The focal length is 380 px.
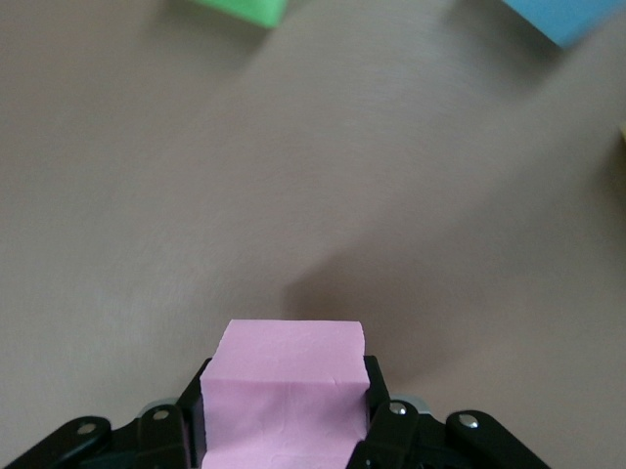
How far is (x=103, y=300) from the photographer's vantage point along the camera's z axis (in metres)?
0.22

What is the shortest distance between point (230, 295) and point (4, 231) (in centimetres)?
14.2

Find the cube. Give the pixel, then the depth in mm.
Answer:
[286, 391], 125 mm

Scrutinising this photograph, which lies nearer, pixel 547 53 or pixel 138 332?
pixel 547 53

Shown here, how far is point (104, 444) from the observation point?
10.4 centimetres

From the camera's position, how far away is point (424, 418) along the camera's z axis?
0.11 metres

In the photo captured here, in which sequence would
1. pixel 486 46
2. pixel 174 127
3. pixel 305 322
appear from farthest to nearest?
pixel 174 127 → pixel 486 46 → pixel 305 322

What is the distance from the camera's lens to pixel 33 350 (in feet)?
0.76

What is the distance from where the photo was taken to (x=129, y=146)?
0.21 meters

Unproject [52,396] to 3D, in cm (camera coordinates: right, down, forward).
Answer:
(-16.6, 10.1, 23.6)

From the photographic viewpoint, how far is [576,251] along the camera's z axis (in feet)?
0.64

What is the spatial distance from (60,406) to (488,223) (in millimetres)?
280

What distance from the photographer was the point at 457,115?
0.637 ft

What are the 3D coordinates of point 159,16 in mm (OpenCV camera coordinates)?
(-84, -119, 203)

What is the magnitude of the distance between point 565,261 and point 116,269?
0.25 metres

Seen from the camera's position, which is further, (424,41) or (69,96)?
(69,96)

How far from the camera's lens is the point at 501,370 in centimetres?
20.8

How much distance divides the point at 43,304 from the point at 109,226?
6.7cm
